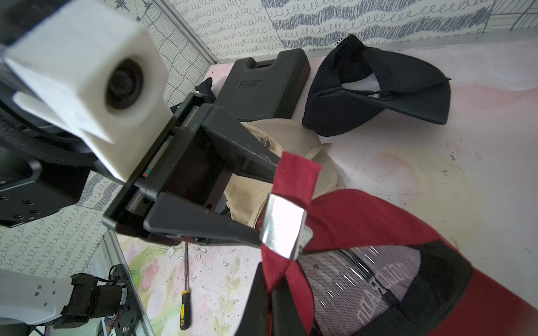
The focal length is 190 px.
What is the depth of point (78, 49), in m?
0.053
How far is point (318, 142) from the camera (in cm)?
36.8
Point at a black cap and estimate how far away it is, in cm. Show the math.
Pixel: (413, 90)
Edge pixels: (315, 77), (442, 124)
Apparent size = √((442 - 315)² + (124 - 77)²) = 135 px
Real size ≈ 20.5 cm
Depth = focal length × real size / apparent size = 190 × 20.5 / 135 = 28.9 cm
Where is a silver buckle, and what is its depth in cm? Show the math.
Pixel: (286, 235)
Edge pixels: (271, 250), (296, 205)
Apparent size = √((296 - 271)² + (250 - 205)²) = 51 px
Real size ≈ 2.0 cm
Depth = focal length × real size / apparent size = 190 × 2.0 / 51 = 7.5 cm
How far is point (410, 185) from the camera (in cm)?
27.1
